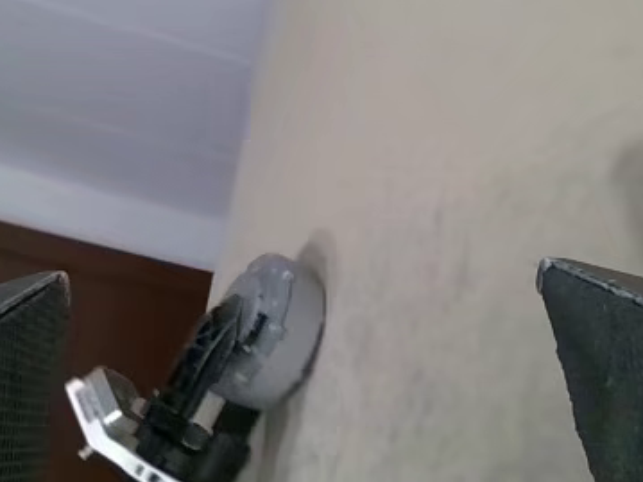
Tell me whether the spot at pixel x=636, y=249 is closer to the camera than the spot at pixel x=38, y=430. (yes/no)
no
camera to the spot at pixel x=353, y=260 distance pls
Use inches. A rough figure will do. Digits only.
14
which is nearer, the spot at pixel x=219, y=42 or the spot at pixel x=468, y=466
spot at pixel x=468, y=466
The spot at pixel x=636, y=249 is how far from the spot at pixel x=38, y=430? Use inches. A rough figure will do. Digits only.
6
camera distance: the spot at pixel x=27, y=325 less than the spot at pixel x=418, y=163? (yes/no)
yes
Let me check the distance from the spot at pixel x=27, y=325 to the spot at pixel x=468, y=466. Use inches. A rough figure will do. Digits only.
7
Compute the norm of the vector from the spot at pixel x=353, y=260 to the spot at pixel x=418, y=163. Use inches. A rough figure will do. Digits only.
3
